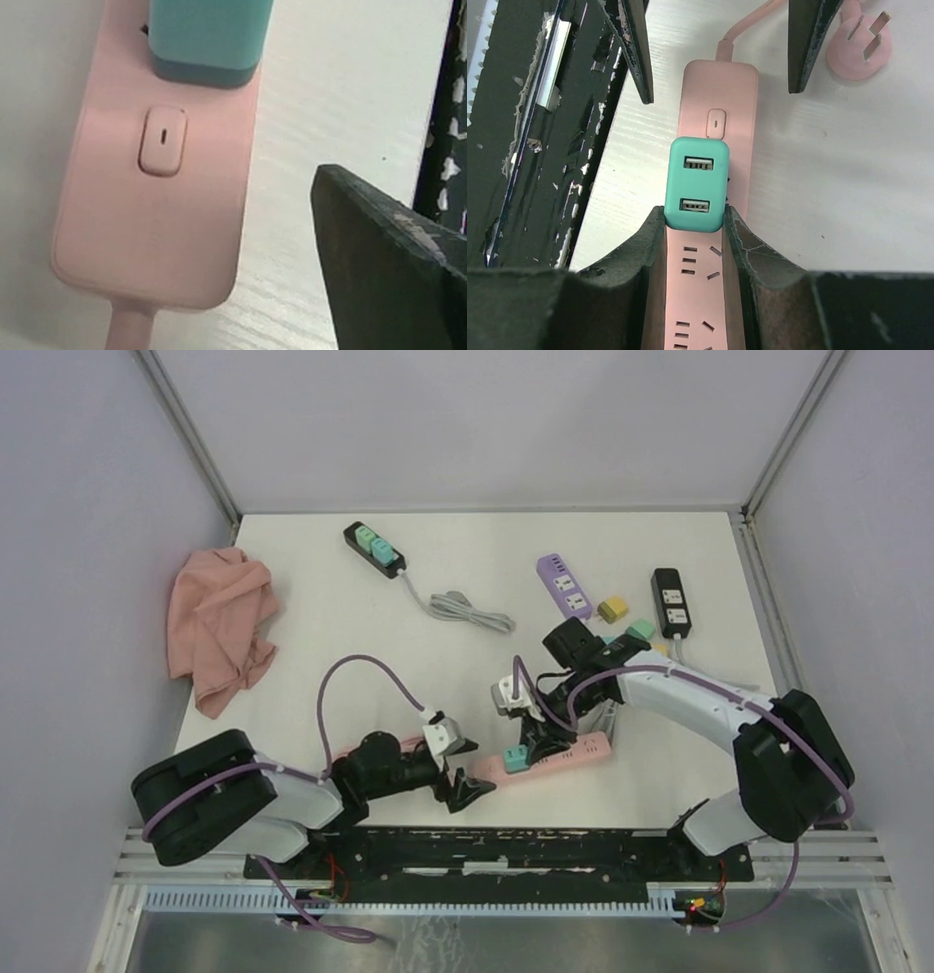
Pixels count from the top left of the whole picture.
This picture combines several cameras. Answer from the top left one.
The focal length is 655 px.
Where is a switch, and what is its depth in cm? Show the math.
Location: (163, 142)
Opposite edges: (157, 175), (167, 107)
Apparent size = √((167 - 157)² + (175 - 107)²) = 69 px
Actual size ≈ 1.7 cm
Distance = focal length × actual size / apparent size = 655 × 1.7 / 69 = 16.1 cm
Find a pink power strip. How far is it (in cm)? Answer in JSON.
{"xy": [155, 218], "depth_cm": 14.8}
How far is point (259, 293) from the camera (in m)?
0.196
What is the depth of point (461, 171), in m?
0.226
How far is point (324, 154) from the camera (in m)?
0.222
